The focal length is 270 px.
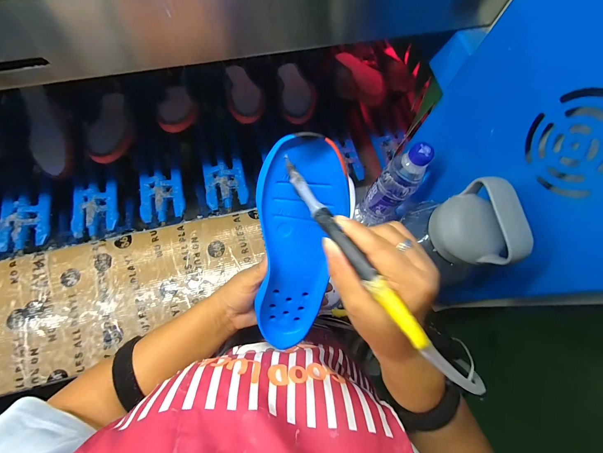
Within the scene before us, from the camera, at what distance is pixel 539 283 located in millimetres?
303

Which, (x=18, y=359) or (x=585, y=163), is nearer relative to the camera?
(x=585, y=163)

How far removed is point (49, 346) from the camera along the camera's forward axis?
0.475 m

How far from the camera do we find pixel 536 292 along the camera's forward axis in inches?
12.20

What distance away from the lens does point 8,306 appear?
490 millimetres

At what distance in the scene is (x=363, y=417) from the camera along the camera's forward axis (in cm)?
22.5

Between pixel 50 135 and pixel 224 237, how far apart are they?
46.2 cm

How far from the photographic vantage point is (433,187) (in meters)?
0.447

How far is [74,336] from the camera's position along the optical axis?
479 mm

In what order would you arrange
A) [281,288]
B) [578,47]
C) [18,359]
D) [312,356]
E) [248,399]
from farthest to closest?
[18,359] > [578,47] > [281,288] > [312,356] > [248,399]

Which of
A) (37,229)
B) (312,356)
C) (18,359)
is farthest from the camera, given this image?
(37,229)

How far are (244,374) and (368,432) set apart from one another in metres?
0.111

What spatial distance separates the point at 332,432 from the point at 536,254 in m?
0.291

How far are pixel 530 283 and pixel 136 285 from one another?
618 millimetres

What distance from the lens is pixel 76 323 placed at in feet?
1.603

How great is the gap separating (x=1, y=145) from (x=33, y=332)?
45.6cm

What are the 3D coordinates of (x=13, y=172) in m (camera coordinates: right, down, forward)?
(-0.668, -0.125, 0.622)

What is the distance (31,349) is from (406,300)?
638 mm

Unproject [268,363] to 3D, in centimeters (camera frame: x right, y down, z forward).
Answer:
(-3.1, 12.9, 25.3)

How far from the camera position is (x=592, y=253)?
26.6 cm

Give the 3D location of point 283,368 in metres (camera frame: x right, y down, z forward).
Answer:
(-0.017, 0.133, 0.252)

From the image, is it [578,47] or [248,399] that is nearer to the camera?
[248,399]

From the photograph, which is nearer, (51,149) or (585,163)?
(585,163)
